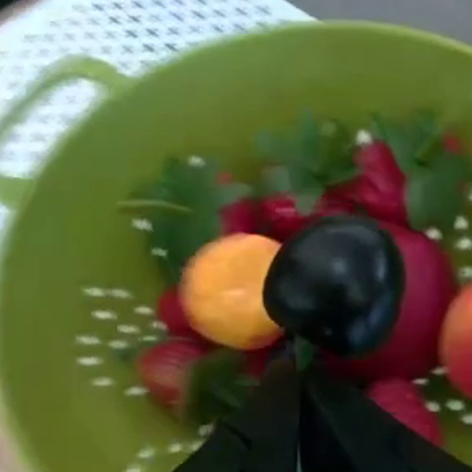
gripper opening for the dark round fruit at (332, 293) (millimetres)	26
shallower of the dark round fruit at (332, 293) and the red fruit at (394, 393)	dark round fruit
